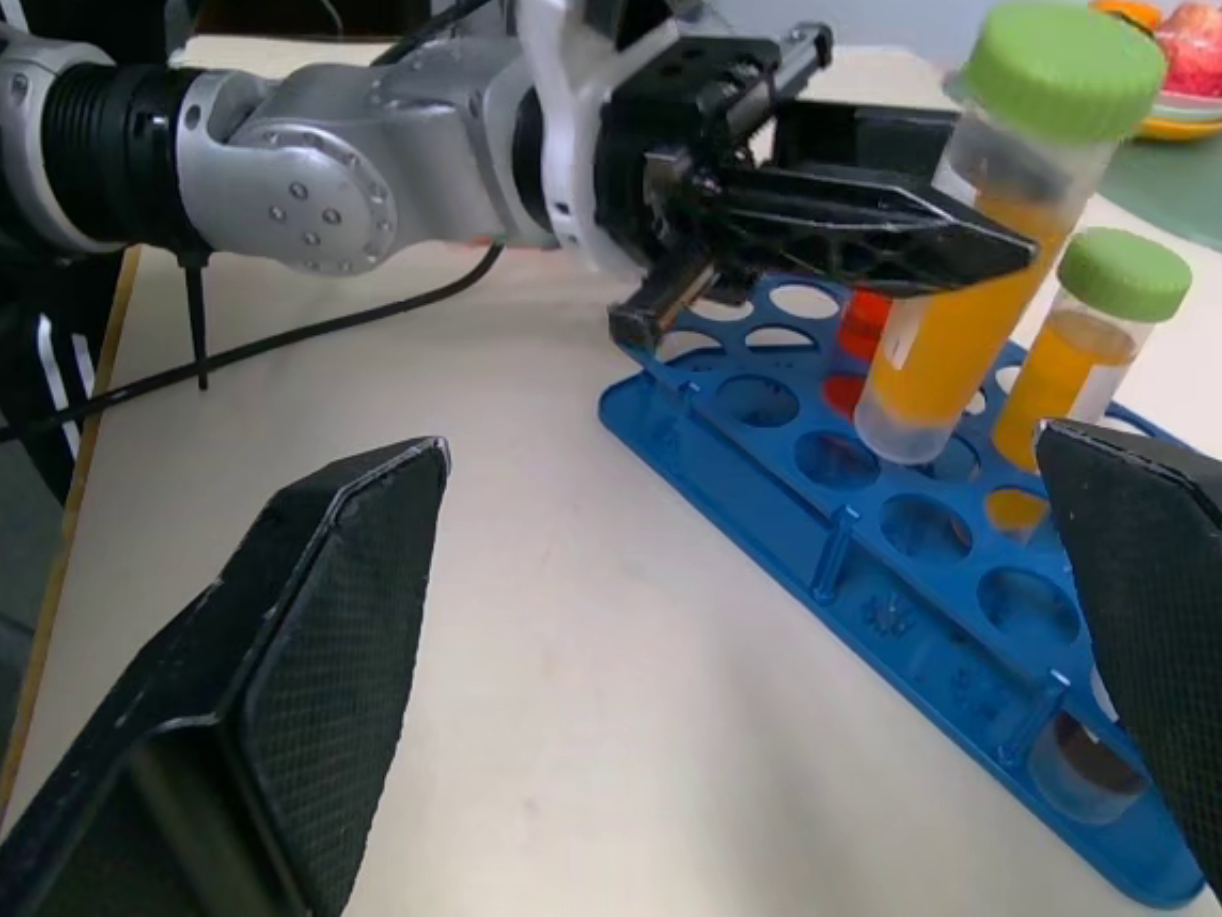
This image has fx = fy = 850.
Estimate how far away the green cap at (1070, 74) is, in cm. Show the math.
True size ≈ 3.7 cm
Edges: (979, 38), (1150, 106)
Apparent size = √((1150 − 979)² + (106 − 38)²) = 184 px
Distance from the camera = focal length × true size ÷ apparent size = 850 × 3.7 ÷ 184 = 17.1 cm
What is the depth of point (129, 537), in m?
0.261
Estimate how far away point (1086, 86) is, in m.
0.165
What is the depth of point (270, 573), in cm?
6.6
